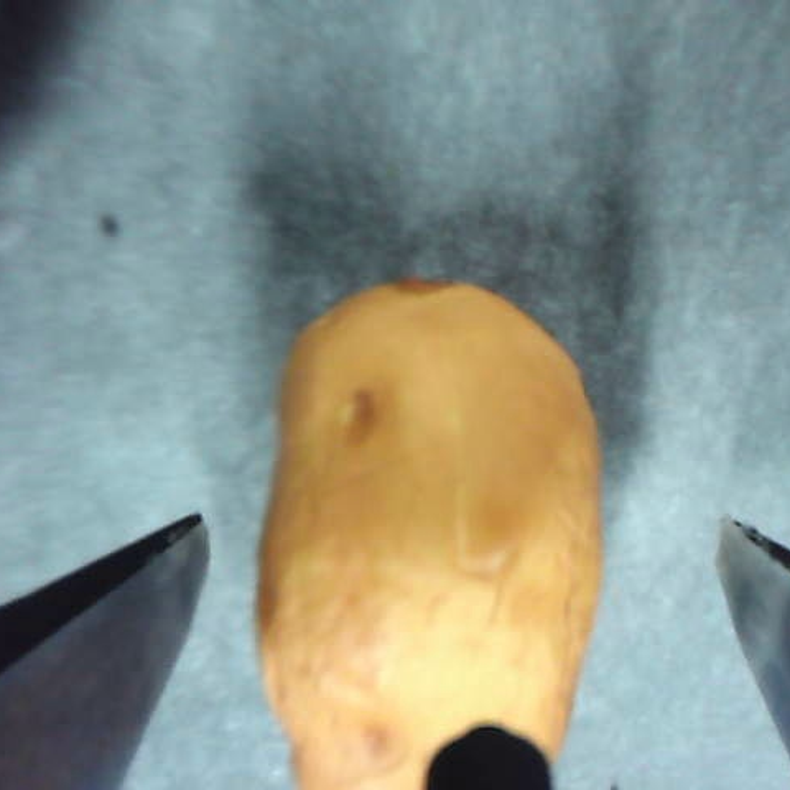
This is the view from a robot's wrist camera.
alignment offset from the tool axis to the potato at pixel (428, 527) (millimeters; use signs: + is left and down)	7, -19
